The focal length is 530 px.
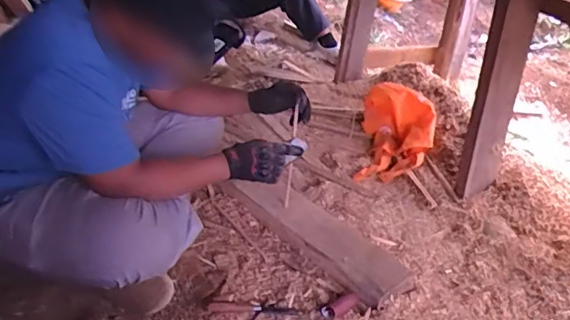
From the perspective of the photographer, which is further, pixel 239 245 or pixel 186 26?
pixel 239 245

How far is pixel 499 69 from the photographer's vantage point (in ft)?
4.27

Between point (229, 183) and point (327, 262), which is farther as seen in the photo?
point (229, 183)

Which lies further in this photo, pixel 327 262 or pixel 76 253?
pixel 327 262

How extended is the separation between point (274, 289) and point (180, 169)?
0.34 metres

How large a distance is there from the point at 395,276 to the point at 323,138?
2.503ft

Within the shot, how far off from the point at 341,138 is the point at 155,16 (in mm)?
966

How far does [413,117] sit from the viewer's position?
5.744ft

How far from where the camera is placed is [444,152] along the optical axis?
5.457ft

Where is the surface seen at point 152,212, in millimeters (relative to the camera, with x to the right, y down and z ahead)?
(-250, 99, 1013)

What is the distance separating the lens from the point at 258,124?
6.122 feet

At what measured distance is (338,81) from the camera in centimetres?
215.9

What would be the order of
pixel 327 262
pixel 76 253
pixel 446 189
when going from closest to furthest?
pixel 76 253, pixel 327 262, pixel 446 189

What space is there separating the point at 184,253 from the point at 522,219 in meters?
0.90

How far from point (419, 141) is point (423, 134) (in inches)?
1.12

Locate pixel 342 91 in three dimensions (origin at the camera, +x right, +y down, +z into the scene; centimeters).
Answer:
(23.2, -27.4, 211.5)

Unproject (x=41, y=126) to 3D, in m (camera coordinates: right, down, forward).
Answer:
(-0.462, -0.063, 1.031)

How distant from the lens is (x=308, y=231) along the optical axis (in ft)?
4.27

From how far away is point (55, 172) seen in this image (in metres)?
1.05

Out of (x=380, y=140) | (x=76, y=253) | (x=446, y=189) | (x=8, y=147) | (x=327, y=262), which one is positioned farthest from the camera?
(x=380, y=140)

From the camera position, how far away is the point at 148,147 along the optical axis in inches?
50.63

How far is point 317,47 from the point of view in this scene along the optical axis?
2729 mm

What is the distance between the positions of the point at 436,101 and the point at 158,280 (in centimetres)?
118.8
